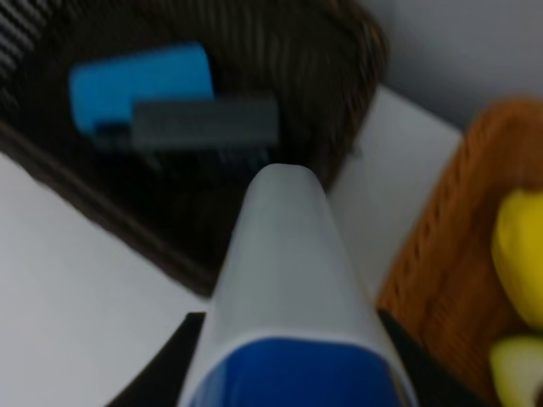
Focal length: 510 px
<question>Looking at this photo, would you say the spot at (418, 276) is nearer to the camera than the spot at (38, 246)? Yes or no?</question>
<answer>yes</answer>
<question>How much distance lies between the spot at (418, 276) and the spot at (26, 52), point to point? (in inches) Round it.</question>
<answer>14 in</answer>
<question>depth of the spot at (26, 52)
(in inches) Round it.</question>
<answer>16 in</answer>
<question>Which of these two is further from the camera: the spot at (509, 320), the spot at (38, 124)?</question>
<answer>the spot at (38, 124)</answer>
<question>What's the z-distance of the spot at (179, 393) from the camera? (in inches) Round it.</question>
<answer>3 in</answer>
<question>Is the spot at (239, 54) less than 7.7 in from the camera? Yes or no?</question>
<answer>no</answer>
